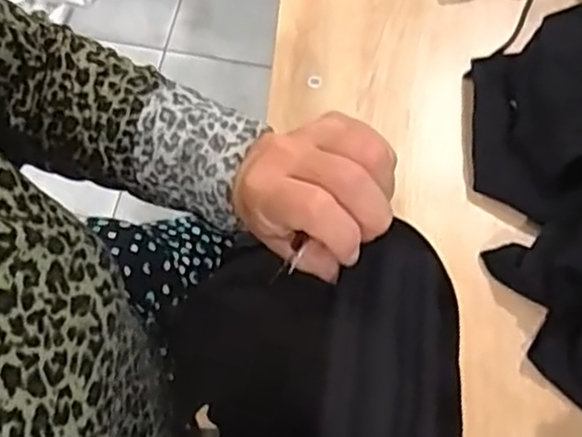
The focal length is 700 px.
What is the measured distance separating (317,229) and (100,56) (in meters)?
0.197

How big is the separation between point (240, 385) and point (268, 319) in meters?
0.052

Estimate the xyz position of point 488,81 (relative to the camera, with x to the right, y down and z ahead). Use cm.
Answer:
(16.8, -11.7, 59.8)

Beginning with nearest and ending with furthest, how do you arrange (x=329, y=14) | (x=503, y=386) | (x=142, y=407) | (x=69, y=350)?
(x=69, y=350), (x=142, y=407), (x=503, y=386), (x=329, y=14)

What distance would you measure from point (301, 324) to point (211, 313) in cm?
7.4

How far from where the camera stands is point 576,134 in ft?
1.783

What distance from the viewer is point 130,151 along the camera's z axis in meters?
0.407

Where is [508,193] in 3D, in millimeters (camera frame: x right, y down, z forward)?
(173, -20, 565)

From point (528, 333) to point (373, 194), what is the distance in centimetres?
28.6

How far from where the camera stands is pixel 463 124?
59.9cm

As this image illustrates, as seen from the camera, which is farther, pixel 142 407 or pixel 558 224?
pixel 558 224

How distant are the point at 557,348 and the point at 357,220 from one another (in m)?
0.271

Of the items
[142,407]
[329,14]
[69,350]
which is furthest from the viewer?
[329,14]

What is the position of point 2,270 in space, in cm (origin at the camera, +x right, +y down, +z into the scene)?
(-11.5, 2.0, 27.6)

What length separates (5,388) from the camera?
271 millimetres

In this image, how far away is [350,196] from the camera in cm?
31.0

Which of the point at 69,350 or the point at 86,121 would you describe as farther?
the point at 86,121

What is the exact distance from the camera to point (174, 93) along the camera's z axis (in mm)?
409

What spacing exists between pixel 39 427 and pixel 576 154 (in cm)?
43.2

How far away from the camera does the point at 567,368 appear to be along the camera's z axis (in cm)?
51.0

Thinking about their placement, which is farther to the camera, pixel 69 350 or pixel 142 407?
pixel 142 407

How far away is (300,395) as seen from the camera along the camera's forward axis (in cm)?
50.8

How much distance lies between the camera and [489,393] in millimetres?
525
